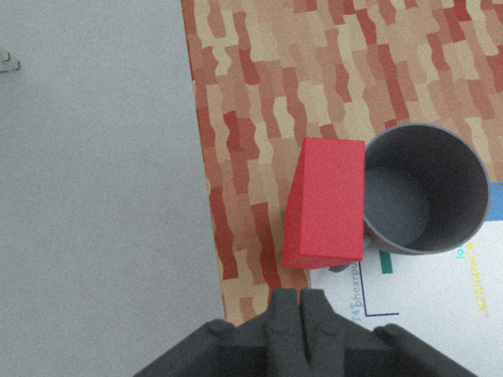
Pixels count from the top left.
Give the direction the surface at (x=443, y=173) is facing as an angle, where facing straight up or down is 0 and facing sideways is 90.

84 deg.

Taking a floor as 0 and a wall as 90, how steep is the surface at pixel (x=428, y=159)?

83 deg.

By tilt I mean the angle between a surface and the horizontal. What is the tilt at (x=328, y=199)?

0 deg.

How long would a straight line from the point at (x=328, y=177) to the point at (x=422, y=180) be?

0.222 metres.

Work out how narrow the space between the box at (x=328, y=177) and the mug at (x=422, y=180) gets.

0.008 metres.

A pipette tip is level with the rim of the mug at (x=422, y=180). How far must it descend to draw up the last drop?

0.083 metres.

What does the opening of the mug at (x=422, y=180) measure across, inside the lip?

0.094 metres.

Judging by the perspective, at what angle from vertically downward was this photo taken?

13 deg.

